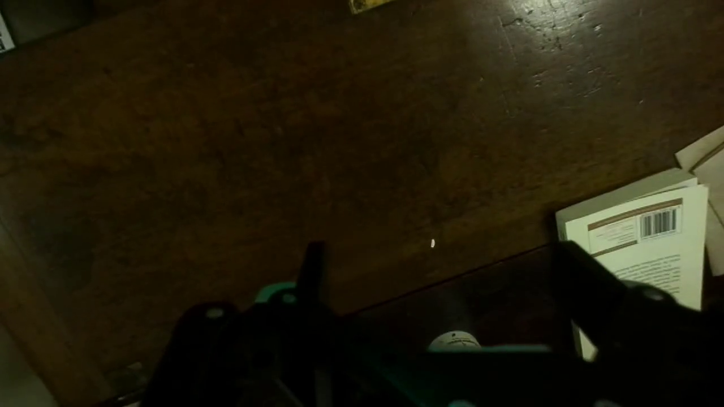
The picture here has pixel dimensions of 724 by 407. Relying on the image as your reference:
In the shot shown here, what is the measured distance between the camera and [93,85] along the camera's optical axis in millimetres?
331

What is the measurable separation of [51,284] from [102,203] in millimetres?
101

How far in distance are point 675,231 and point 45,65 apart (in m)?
0.56

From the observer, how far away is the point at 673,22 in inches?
13.73

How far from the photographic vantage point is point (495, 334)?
1.494 feet

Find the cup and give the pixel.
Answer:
(453, 339)

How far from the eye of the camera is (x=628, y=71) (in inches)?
14.14

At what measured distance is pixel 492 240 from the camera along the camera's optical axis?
40.9 centimetres

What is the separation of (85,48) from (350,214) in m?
0.25

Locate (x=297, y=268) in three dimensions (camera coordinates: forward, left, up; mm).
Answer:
(400, 64, -60)

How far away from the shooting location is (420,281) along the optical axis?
0.42m

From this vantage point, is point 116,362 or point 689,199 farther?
point 116,362

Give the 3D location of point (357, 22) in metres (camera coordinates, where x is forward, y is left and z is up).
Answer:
(0.329, 0.006, 0.145)

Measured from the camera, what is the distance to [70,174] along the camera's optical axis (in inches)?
13.91

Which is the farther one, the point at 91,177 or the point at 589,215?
the point at 589,215

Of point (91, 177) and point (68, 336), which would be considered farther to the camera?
point (68, 336)

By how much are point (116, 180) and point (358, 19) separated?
244 mm

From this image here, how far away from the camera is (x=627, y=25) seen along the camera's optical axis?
34.6 cm
